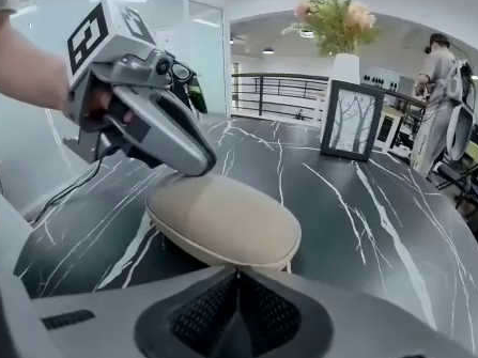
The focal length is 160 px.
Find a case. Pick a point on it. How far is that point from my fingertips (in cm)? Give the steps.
Where the fingertips would meet: pixel (231, 265), depth ≈ 10.7 cm
Case: pixel (220, 221), depth ≈ 12.6 cm
Forward = object depth - fingertip depth = 12.6 - 10.7 = 1.9 cm
Right of the fingertips ≈ -0.9 cm
Down from the fingertips ≈ -2.7 cm
Straight-line distance = √(forward² + right² + down²) = √(1.9² + (-0.9)² + (-2.7)²) = 3.4 cm
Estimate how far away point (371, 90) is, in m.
0.24
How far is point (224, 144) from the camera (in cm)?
37.0
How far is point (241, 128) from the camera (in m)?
0.47
